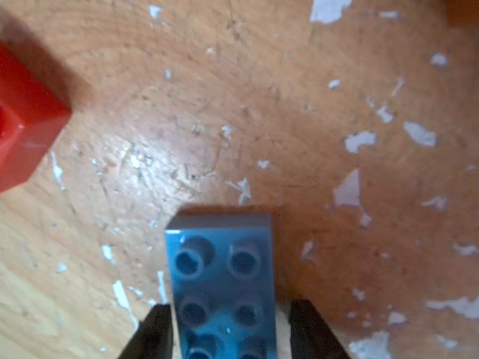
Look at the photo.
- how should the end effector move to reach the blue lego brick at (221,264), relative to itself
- Should be 0.3 cm left, 2.4 cm up and 0.2 cm back.
